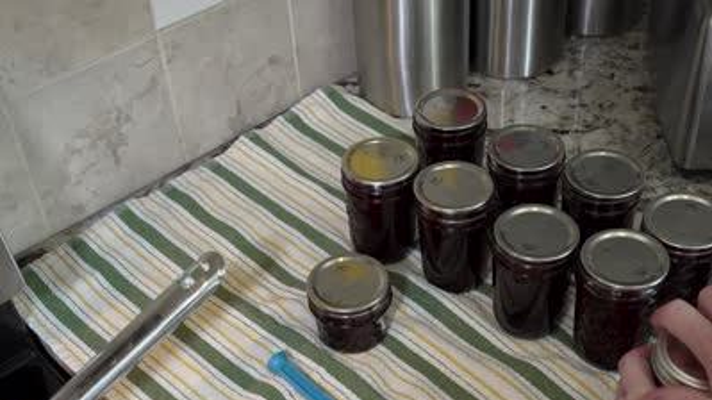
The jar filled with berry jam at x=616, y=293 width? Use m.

0.061 m

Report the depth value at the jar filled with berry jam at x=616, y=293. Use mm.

1041 mm

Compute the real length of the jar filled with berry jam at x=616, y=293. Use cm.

10.3 cm

